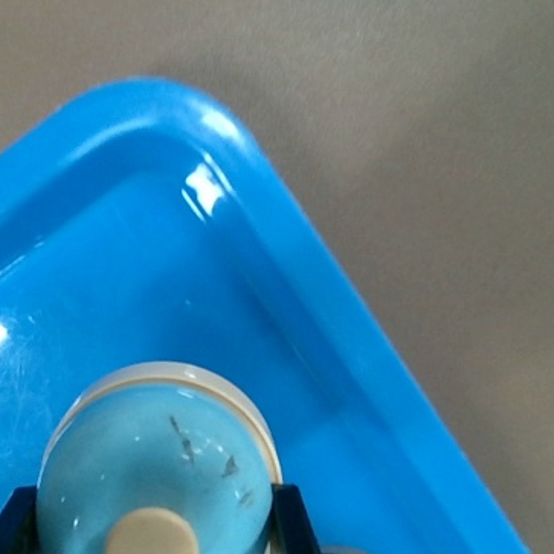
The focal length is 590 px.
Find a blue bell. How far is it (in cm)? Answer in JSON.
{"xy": [151, 518], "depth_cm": 12.4}
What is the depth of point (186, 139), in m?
0.162
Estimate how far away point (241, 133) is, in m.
0.162
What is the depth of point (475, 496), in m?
0.181
